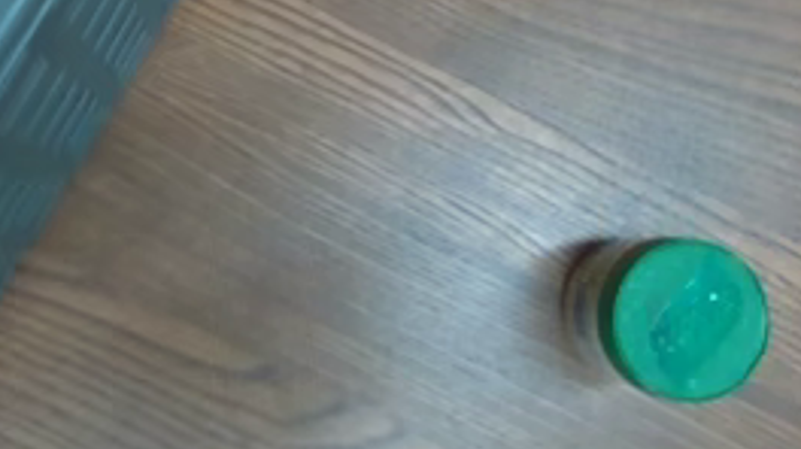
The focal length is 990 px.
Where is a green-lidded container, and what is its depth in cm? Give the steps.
Position in the image: (662, 295)
Edges: (667, 241), (667, 398)
Size in the image = 398 - 241 = 157 px
Actual size ~ 6.3 cm
Depth = focal length * actual size / size in the image = 990 * 6.3 / 157 = 39.7 cm
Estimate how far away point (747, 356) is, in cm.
39.7
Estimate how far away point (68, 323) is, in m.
0.458
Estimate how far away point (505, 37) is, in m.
0.488
